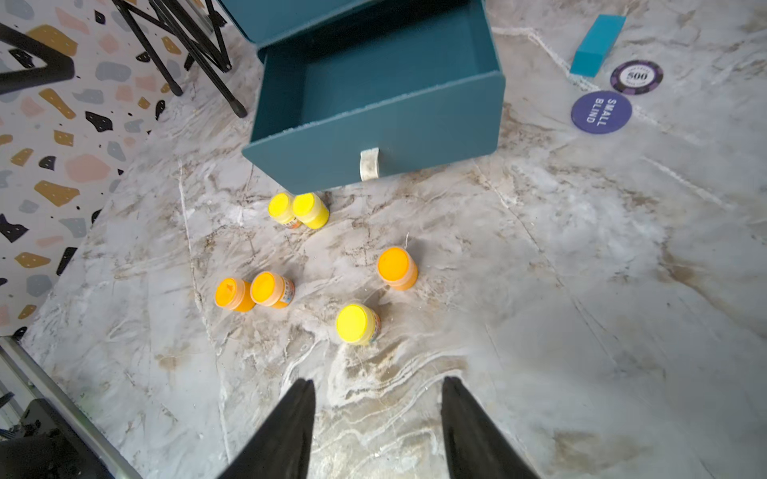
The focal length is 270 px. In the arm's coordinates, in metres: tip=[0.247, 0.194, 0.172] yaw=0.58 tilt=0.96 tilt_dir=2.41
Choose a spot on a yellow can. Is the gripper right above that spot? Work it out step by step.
Yellow can: at (356, 323)
Where the gripper would land: (443, 383)
Offset right in the picture ≈ -0.067 m
Offset up in the picture ≈ 0.044 m
Picture right, in the arm's axes = (cos(yaw), sin(yaw)) = (cos(0.58), sin(0.58)) = (0.836, 0.548)
Picture up, in the arm's axes = (-sin(yaw), cos(yaw)) = (-0.548, 0.836)
Move = offset right × picture right + offset up × picture up = -0.067 × (0.836, 0.548) + 0.044 × (-0.548, 0.836) = (-0.080, 0.000) m
Target = tip + move = (0.247, 0.194) + (-0.080, 0.000) = (0.167, 0.194) m
Length of the move = √((-0.080)² + 0.000²) = 0.080 m
Lined up (within 0.02 m)? 0.080 ≥ 0.02, so no
